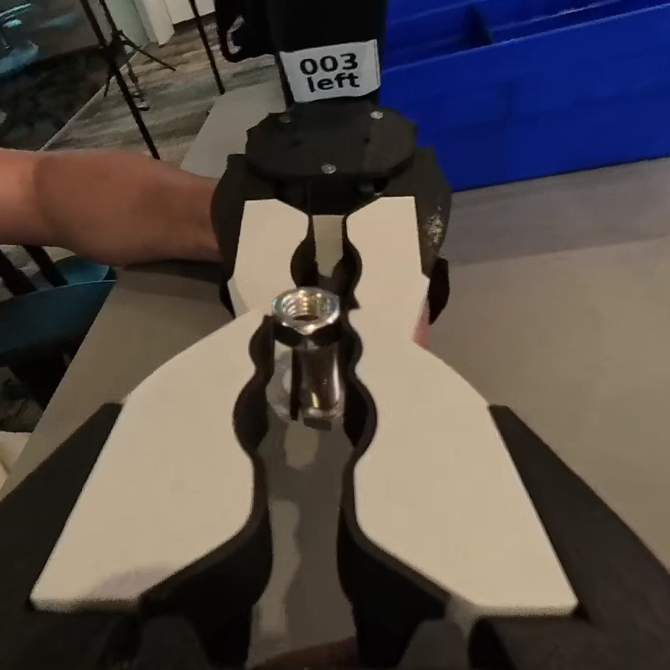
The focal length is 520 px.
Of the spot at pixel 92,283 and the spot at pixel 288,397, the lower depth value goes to the spot at pixel 288,397.
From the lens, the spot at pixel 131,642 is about 60 millimeters away.
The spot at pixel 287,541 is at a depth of 230 millimeters.
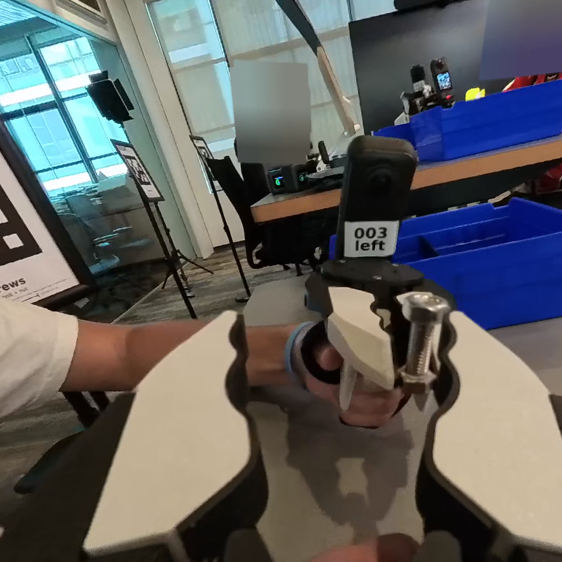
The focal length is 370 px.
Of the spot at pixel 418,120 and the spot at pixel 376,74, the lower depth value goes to the spot at pixel 418,120.
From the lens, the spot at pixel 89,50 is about 4673 millimeters away.
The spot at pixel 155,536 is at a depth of 59 millimeters.
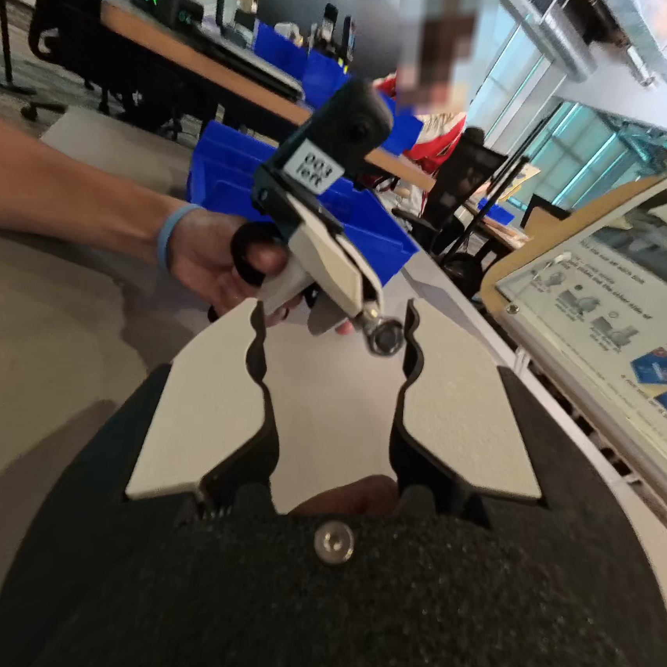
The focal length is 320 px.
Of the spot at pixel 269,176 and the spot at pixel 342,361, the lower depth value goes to the spot at pixel 269,176.
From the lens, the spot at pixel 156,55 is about 731 millimeters away.
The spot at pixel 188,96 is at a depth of 736 millimeters.
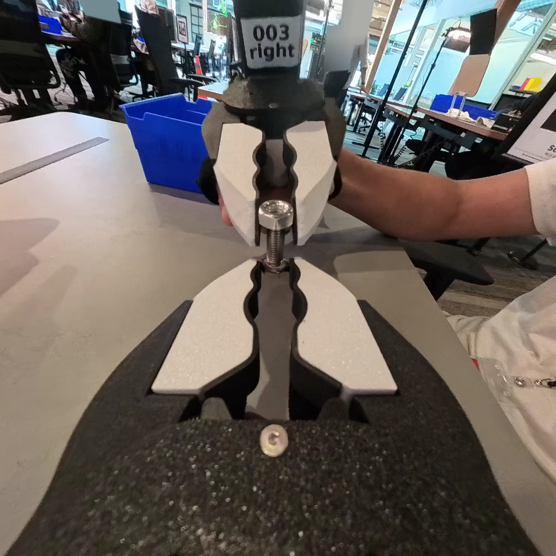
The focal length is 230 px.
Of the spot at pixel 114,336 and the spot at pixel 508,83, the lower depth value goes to the spot at pixel 114,336.
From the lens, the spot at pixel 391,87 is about 2767 millimeters away.
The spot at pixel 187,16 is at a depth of 4921 millimeters.
